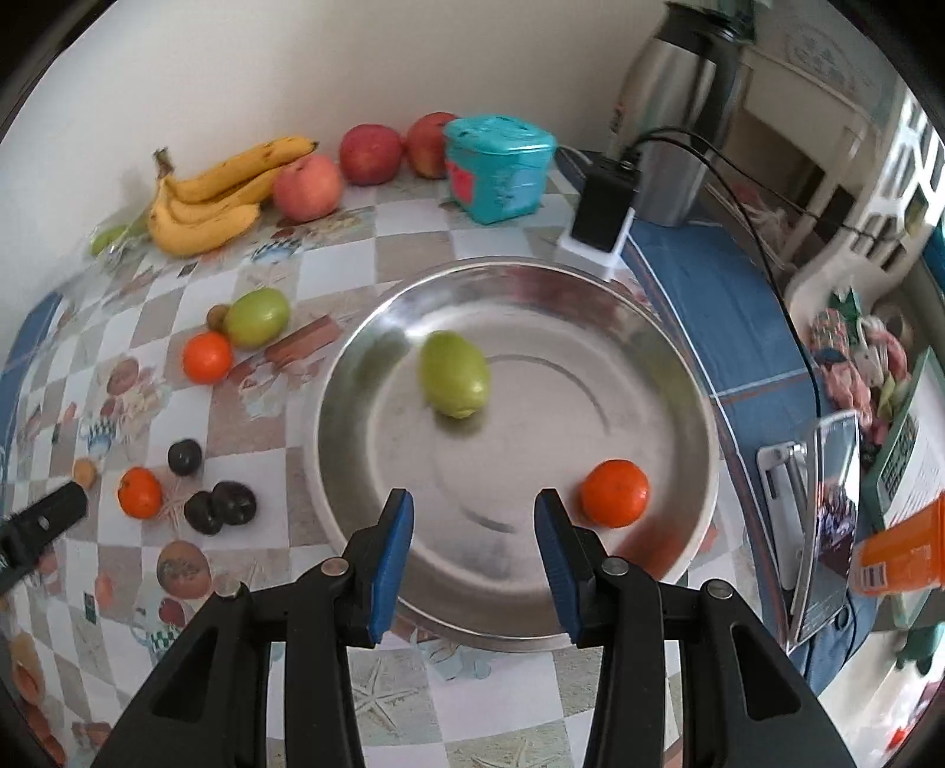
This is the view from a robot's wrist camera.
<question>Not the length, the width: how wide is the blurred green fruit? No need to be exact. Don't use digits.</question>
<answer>Four centimetres.</answer>
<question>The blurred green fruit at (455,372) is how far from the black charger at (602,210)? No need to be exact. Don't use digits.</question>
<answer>Sixteen centimetres.</answer>
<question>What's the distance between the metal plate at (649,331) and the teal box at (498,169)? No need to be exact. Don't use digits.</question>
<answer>Seventeen centimetres.</answer>
